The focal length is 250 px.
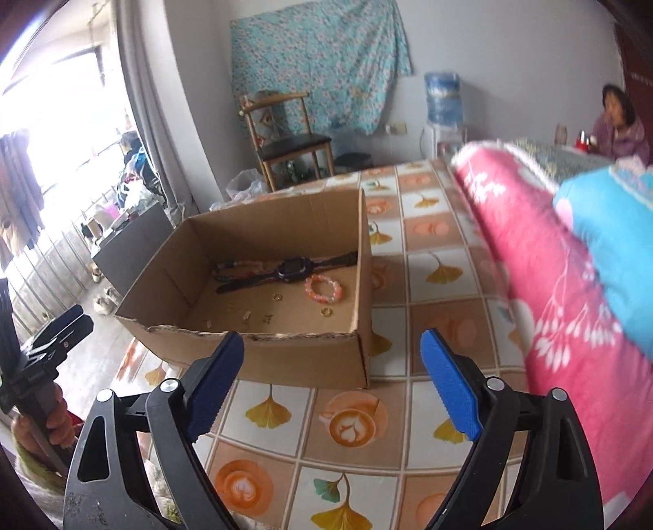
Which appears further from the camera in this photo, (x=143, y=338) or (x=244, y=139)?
(x=244, y=139)

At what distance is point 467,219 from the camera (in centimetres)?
39.9

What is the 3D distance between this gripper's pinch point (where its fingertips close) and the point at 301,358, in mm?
80

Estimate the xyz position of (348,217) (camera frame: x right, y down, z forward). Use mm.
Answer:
(20, -71, 348)

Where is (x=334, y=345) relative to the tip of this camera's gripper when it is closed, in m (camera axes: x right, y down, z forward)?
(-0.001, 0.018, 0.042)

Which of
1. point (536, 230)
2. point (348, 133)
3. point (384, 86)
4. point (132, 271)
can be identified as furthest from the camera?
point (348, 133)

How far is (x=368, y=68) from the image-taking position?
4.408 feet

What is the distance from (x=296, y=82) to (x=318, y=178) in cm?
79.4

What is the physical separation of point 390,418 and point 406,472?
59 mm

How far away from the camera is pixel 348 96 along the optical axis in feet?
4.996

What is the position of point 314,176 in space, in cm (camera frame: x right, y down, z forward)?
(-15.9, -72.4, 188.9)

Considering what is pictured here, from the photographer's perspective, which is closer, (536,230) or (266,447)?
(266,447)

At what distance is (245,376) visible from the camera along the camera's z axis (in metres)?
0.252

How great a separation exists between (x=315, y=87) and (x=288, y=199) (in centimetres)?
168.7

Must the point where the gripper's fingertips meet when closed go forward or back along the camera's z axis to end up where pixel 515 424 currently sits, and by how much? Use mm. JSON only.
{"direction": "back", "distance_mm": 84}

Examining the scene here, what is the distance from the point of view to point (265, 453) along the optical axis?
195mm

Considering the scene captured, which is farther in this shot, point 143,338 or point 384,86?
point 384,86

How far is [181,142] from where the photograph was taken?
1.323 m

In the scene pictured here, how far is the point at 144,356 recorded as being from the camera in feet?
0.998

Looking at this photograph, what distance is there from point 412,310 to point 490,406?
0.241 metres

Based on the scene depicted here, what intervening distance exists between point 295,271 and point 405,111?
1746 millimetres

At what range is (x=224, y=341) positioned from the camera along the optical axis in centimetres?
9.4

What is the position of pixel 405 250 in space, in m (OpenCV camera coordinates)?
(0.110, -0.027, 0.376)

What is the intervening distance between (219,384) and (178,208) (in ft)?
6.339

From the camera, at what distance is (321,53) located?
129.1 centimetres

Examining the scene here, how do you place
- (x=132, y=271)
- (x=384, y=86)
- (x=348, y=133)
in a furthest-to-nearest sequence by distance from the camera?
1. (x=348, y=133)
2. (x=384, y=86)
3. (x=132, y=271)

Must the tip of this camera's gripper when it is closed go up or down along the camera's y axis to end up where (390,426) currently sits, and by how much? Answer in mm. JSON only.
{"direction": "down", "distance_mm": 115}
